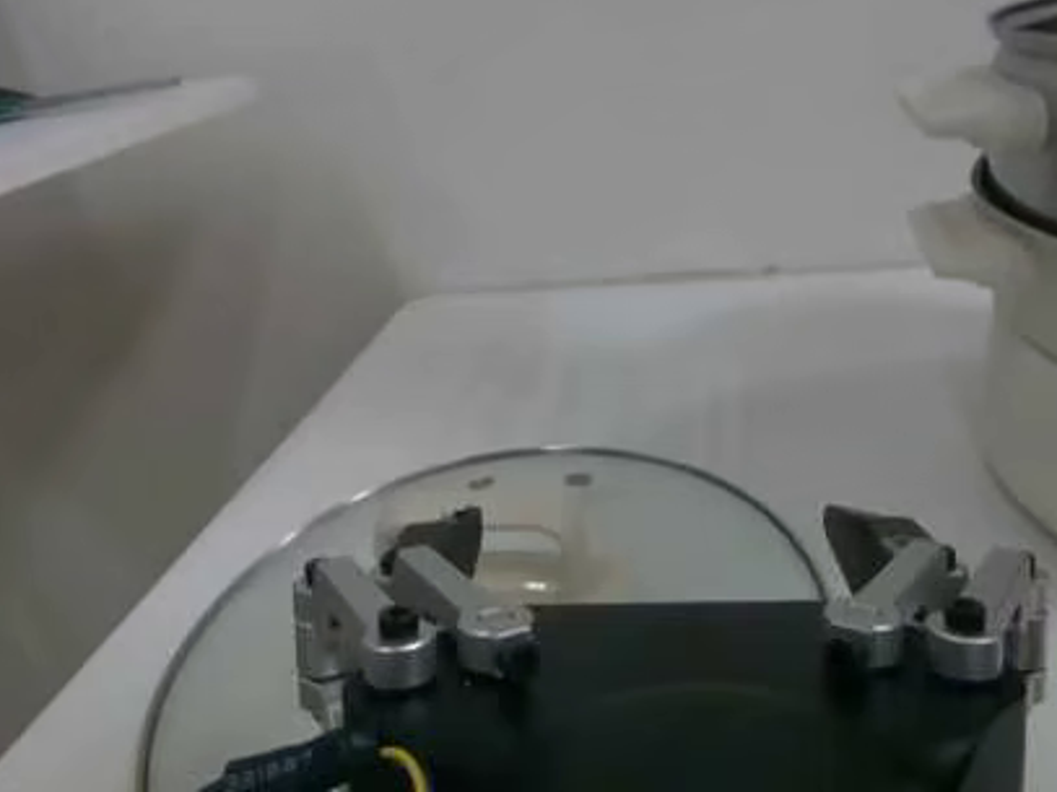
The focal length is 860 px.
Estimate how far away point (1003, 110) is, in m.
0.33
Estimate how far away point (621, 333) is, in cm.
64.7
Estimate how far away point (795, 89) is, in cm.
65.9
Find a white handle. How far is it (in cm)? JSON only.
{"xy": [980, 110], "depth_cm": 33.4}
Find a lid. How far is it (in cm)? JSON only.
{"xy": [616, 528], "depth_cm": 42.3}
